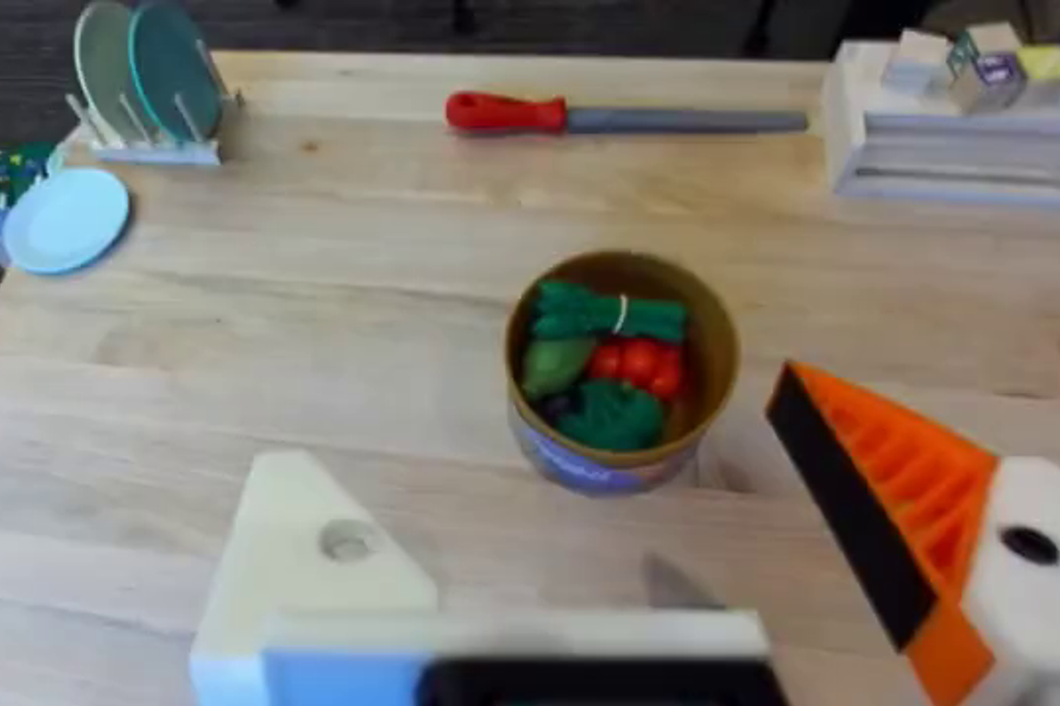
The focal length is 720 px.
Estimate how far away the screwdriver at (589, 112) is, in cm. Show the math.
Physical size ≈ 27.1 cm
Opposite edges: (447, 112), (762, 112)
Apparent size = 762 - 447 = 315 px
Distance from the camera = focal length × physical size / apparent size = 720 × 27.1 / 315 = 61.9 cm
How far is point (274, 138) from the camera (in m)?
0.676
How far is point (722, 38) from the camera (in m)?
1.811
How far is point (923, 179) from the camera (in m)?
0.560
